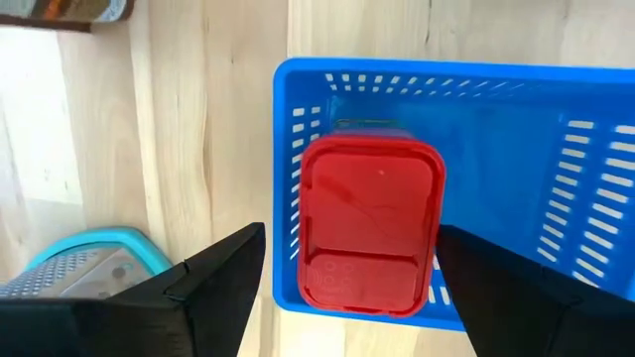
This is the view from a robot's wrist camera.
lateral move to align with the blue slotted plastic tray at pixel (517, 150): right 9.7 cm
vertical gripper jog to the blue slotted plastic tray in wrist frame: up 1.2 cm
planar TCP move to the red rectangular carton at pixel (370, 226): right 0.7 cm and up 0.5 cm
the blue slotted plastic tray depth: 17.3 cm
